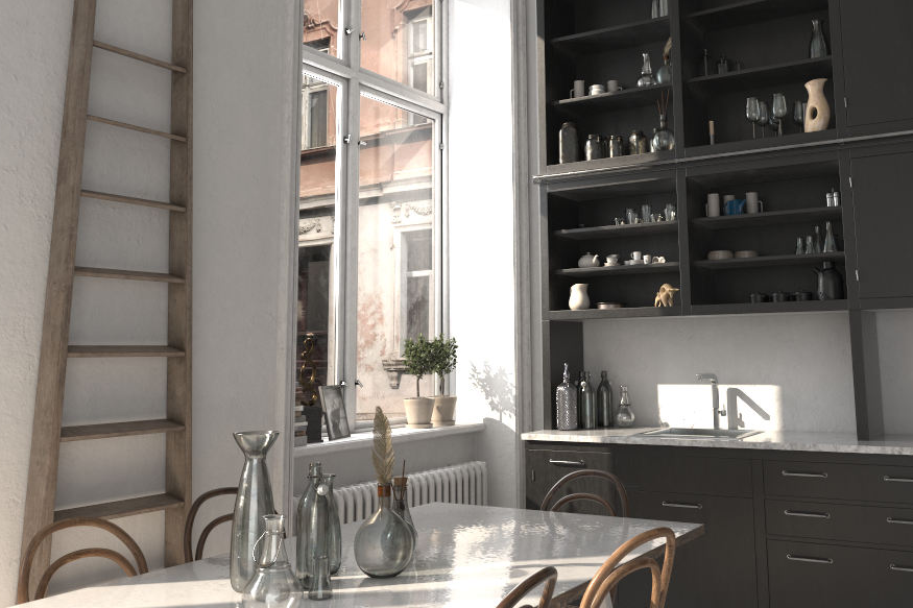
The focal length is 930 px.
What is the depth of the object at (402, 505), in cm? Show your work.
Endpoints: (403, 463), (417, 543)
Actual size ≈ 23.3 cm
Size in pixels = √((417 − 403)² + (543 − 463)²) = 81 px
Distance from the camera = focal length × actual size ÷ size in pixels = 930 × 23.3 ÷ 81 = 267.5 cm
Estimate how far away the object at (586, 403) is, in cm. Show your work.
Endpoints: (586, 371), (588, 429)
Actual size ≈ 31.1 cm
Size in pixels = √((588 − 586)² + (429 − 371)²) = 58 px
Distance from the camera = focal length × actual size ÷ size in pixels = 930 × 31.1 ÷ 58 = 498.7 cm
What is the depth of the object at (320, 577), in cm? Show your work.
Endpoints: (316, 556), (321, 600)
Actual size ≈ 10.6 cm
Size in pixels = √((321 − 316)² + (600 − 556)²) = 44 px
Distance from the camera = focal length × actual size ÷ size in pixels = 930 × 10.6 ÷ 44 = 224.0 cm
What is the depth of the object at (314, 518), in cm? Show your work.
Endpoints: (311, 463), (310, 587)
Actual size ≈ 31.6 cm
Size in pixels = √((311 − 310)² + (587 − 463)²) = 124 px
Distance from the camera = focal length × actual size ÷ size in pixels = 930 × 31.6 ÷ 124 = 237.0 cm
